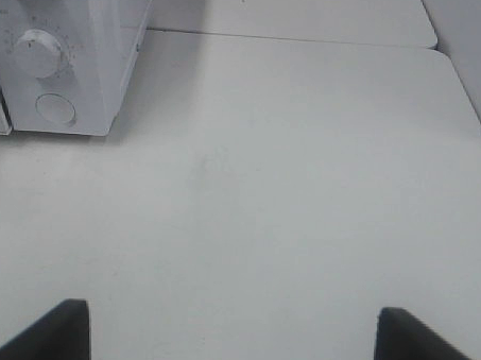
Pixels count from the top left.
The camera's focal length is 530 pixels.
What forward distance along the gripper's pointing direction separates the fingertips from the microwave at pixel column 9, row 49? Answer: 37.6 centimetres
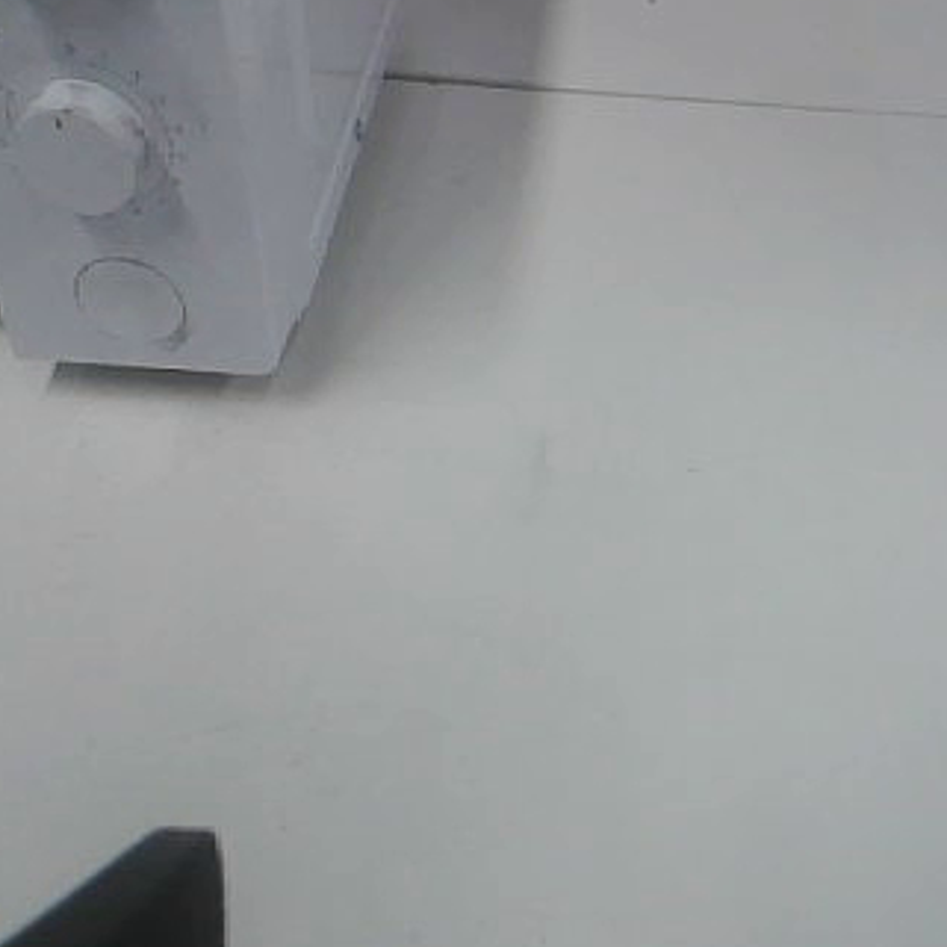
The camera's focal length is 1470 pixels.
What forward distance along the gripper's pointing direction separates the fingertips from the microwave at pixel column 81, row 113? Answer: 35.6 centimetres
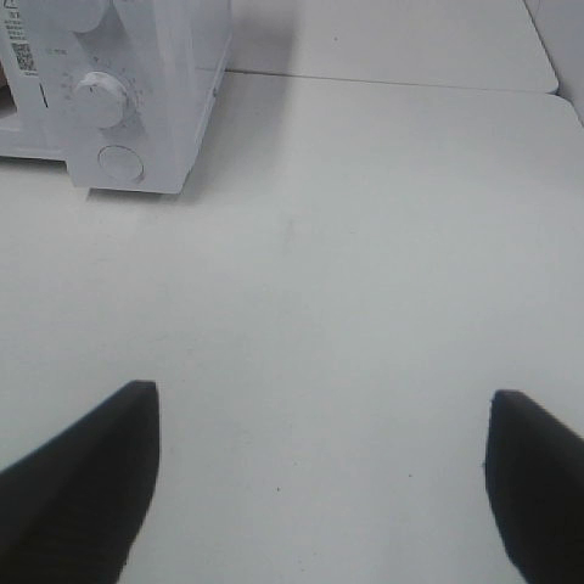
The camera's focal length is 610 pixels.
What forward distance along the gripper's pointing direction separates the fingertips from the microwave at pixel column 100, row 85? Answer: 35.6 centimetres
